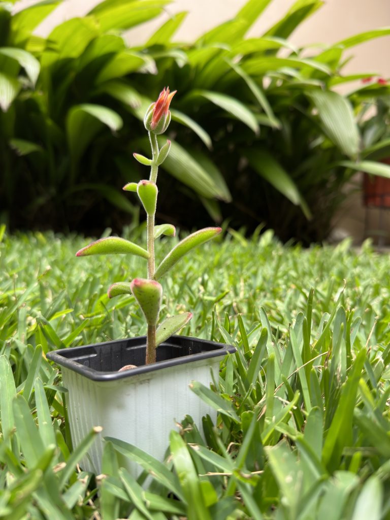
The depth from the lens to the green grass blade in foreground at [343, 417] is 314 millimetres.
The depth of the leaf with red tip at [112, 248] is 343 millimetres.
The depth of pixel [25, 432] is 317 millimetres.
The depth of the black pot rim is 313 millimetres.
